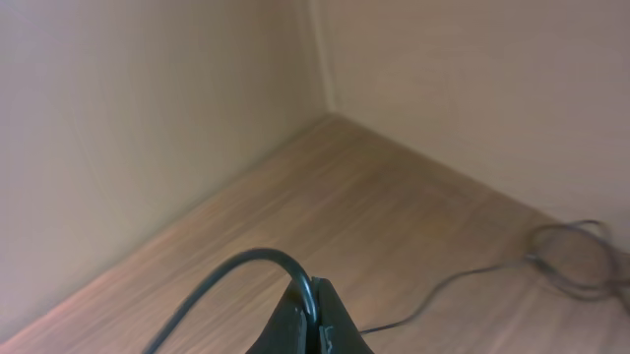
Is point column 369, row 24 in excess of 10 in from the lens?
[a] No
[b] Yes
[b] Yes

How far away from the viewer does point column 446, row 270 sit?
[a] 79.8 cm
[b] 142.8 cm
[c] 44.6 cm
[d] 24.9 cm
[c] 44.6 cm

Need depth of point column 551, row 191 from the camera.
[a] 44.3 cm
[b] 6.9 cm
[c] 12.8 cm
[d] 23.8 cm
[a] 44.3 cm

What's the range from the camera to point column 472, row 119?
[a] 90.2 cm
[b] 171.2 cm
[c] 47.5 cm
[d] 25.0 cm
[c] 47.5 cm

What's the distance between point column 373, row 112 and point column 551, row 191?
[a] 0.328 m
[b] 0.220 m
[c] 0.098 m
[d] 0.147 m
[a] 0.328 m

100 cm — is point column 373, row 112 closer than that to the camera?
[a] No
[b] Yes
[b] Yes

